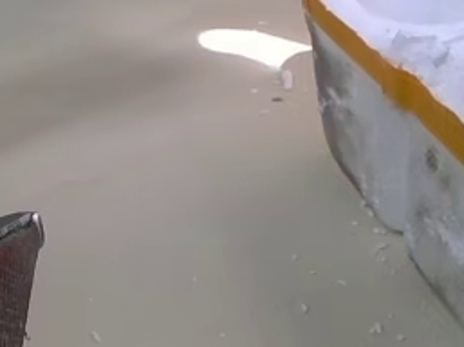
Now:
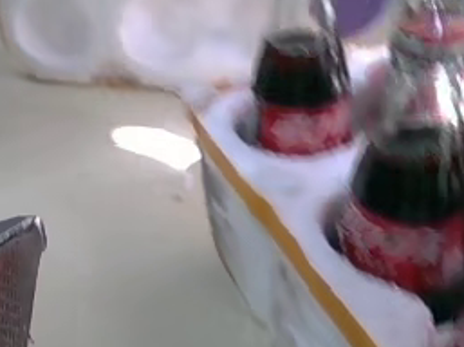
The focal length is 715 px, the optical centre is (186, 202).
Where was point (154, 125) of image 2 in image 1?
[242, 26]
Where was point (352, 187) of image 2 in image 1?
out of view
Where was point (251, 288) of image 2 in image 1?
[381, 189]
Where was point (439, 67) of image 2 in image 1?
out of view
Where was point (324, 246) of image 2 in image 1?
out of view
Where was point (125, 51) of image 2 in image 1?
out of view
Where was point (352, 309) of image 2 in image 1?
out of view
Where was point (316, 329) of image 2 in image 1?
out of view
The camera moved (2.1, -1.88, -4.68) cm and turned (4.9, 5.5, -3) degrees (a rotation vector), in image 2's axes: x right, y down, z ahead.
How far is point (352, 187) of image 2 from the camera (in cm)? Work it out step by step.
Match in image 1: out of view, so can't triangulate
Depth by eye ≈ 27.9 cm
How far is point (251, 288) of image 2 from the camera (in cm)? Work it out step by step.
Match in image 1: (381, 189)
Lens distortion: small
Without the rotation = (381, 189) rotated by (-4.9, -5.5, 3) degrees = (308, 258)
Parallax in x = 308 - 251 = 57 px
Pixels from centre = 308 - 186 = 122 px
Depth = (focal length × move right - pixels from centre × move ahead) / parallax = (715 × 2.1 - 122 × (-4.68)) / 57 = (1501.5 - (-570.96)) / 57 = 2072.46 / 57 = 36.4 cm
